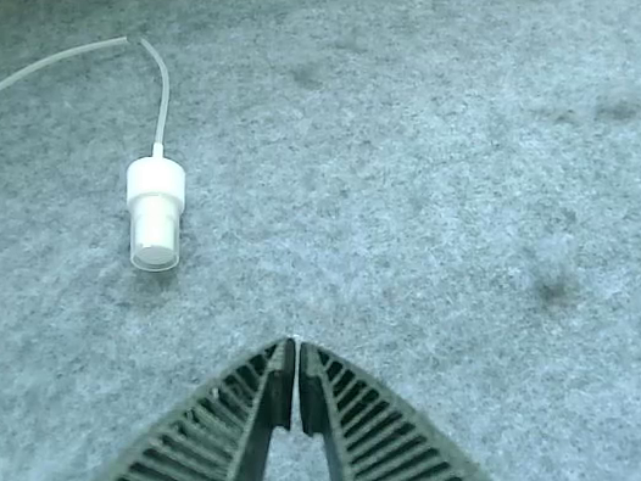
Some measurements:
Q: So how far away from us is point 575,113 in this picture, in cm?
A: Approximately 25.5 cm.
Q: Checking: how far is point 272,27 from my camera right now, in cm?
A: Approximately 30.2 cm.
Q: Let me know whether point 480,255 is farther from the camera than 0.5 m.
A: No.
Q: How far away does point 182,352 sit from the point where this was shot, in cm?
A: Approximately 19.2 cm.
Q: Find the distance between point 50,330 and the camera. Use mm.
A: Approximately 199 mm.
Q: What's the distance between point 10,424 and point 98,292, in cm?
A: Approximately 5.1 cm.
